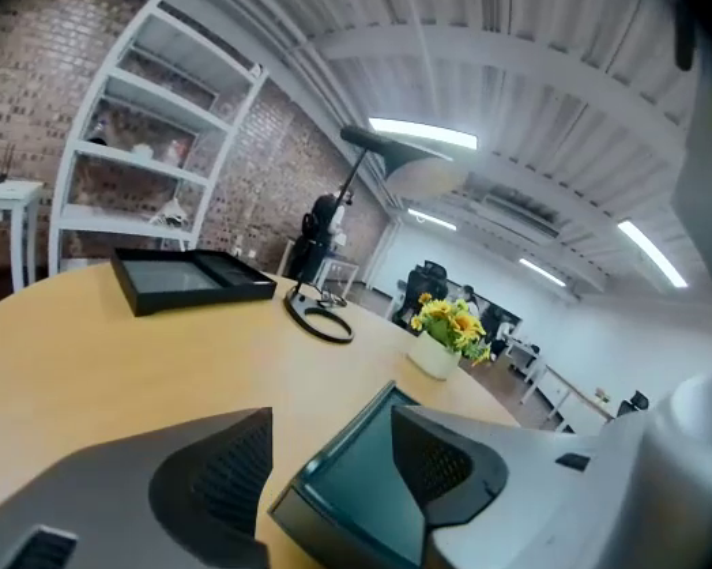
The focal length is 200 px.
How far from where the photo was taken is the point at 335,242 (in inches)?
124.80

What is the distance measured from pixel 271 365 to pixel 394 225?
5.89 meters

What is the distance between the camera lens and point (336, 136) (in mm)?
2807

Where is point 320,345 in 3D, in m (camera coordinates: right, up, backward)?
(-0.065, -0.113, -0.367)

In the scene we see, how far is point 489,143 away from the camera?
7.121 feet

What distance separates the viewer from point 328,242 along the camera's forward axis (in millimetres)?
2499

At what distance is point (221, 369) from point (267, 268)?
2.92m

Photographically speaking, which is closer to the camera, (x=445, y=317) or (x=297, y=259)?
(x=445, y=317)

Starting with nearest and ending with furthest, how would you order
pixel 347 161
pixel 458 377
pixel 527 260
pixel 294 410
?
pixel 294 410 < pixel 458 377 < pixel 347 161 < pixel 527 260

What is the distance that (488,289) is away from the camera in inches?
188.56

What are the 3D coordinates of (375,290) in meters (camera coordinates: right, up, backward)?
(0.539, -0.169, -5.800)

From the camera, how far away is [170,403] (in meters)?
0.13

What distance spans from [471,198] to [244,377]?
4489mm

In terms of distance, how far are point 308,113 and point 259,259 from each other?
6.691ft

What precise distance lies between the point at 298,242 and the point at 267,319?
7.340 ft

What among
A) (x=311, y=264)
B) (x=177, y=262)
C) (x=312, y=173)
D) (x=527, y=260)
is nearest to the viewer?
(x=177, y=262)

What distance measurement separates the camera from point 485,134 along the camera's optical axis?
2.07m

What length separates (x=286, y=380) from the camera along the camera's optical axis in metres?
0.24

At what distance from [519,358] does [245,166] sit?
20.340 feet

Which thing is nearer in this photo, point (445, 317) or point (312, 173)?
point (445, 317)

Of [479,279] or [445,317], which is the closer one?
[445,317]

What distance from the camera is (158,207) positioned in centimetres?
130.0

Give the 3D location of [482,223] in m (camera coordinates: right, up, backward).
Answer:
(2.684, 1.309, -4.020)
